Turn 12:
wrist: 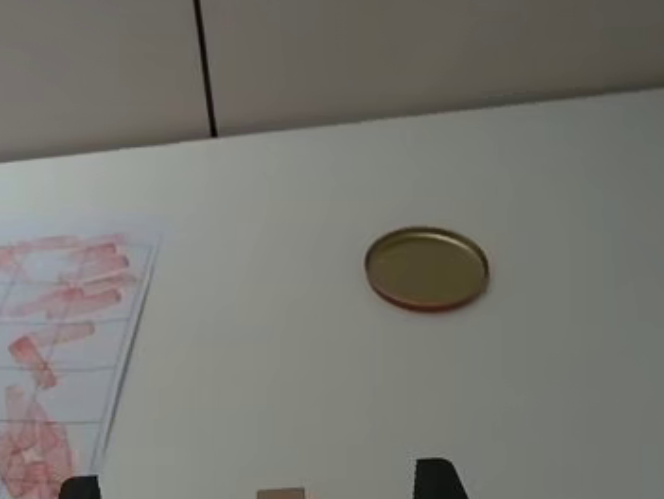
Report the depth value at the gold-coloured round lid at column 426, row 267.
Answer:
41.1cm.
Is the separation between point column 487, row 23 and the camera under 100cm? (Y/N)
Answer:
Y.
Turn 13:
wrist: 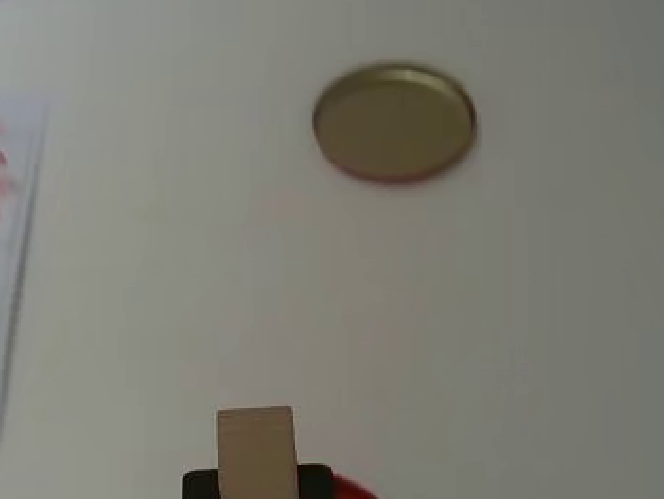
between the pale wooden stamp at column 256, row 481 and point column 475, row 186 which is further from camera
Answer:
Point column 475, row 186.
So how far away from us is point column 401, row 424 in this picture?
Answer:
23.9cm.
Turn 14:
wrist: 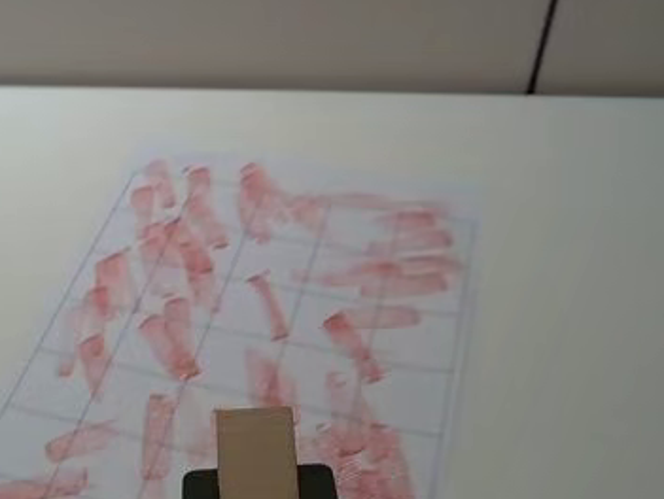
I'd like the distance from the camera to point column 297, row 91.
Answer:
48.1cm.
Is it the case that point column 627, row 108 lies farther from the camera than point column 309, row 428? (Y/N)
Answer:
Y.
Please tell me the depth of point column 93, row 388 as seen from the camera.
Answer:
32.8cm.
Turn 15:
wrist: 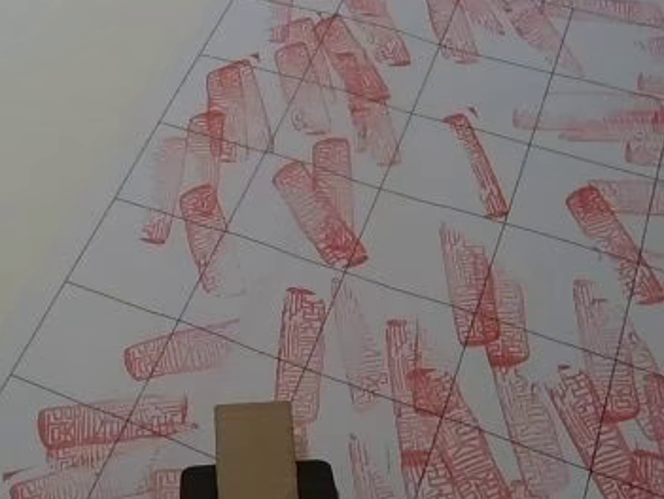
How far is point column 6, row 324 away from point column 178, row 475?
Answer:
6.9cm.
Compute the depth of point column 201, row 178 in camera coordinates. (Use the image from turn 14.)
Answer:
42.3cm.
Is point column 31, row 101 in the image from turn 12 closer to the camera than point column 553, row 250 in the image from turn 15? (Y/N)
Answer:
N.
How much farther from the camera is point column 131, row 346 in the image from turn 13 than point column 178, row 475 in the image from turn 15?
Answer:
7.1cm.
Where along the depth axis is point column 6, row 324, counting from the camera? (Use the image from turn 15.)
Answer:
20.6cm.
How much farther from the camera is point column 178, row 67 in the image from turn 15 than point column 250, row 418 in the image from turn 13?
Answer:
9.2cm.
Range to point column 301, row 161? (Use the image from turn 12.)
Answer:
49.2cm.
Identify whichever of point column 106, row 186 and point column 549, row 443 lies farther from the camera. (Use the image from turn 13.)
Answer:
Point column 106, row 186.
